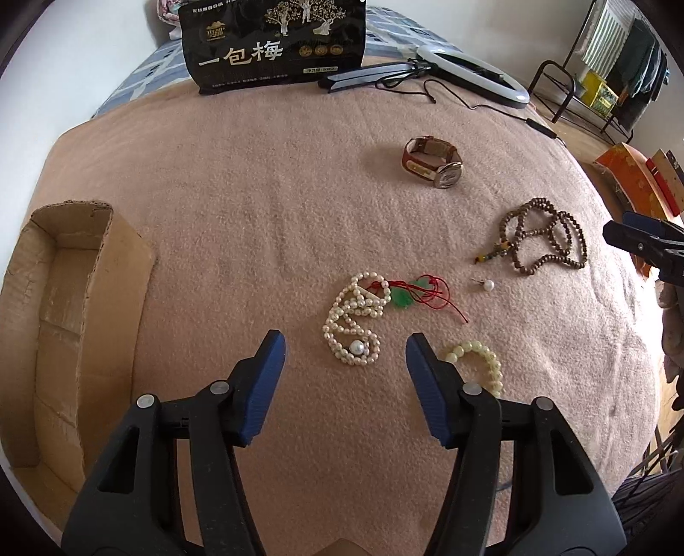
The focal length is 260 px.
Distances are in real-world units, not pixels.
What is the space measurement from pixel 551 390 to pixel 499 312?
0.088m

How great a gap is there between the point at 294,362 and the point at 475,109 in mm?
412

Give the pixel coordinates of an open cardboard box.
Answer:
(64,308)

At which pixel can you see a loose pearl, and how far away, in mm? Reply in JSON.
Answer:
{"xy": [488, 285], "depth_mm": 177}

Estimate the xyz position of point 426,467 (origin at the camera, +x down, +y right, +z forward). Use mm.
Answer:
(125, 53, 125)

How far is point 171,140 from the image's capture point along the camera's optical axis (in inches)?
9.00

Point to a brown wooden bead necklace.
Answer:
(543, 242)

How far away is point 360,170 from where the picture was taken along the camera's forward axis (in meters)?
0.221

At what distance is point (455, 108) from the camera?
0.299 metres

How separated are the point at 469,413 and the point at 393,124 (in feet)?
0.932

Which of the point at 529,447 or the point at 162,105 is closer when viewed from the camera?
the point at 529,447

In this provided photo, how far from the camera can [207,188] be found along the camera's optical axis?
0.201 m

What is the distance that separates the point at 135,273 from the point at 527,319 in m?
0.296

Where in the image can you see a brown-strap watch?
(432, 161)

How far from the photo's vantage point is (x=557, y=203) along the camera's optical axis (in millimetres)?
239

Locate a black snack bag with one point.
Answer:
(274, 43)

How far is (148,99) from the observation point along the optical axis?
27.2cm

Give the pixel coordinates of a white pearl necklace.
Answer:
(355, 319)

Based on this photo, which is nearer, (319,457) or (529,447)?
(529,447)

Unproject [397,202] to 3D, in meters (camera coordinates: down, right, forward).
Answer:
(-0.056, 0.045, 0.208)

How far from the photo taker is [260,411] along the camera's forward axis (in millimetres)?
73

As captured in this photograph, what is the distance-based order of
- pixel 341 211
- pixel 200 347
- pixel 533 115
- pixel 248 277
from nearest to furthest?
pixel 200 347 < pixel 248 277 < pixel 341 211 < pixel 533 115

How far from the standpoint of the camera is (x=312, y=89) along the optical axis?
284 mm
